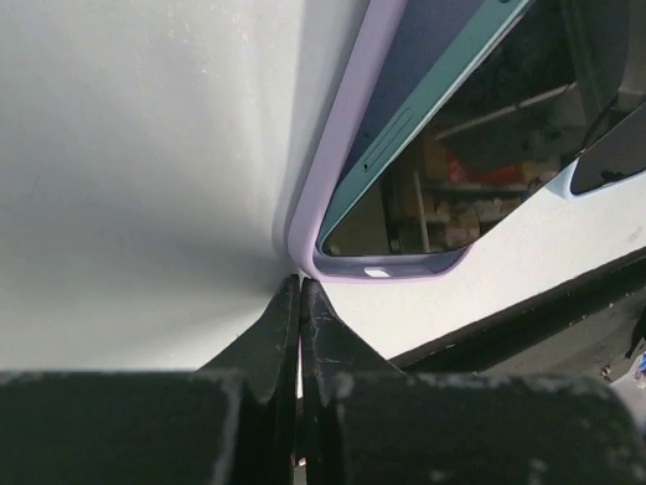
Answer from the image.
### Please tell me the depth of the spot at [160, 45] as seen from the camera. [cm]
9.4 cm

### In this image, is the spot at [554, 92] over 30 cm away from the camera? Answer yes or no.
No

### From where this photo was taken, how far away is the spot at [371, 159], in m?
0.125 m

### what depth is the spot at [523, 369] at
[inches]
11.9 in

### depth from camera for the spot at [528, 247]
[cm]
22.8 cm

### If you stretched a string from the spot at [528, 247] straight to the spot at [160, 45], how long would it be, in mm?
190 mm

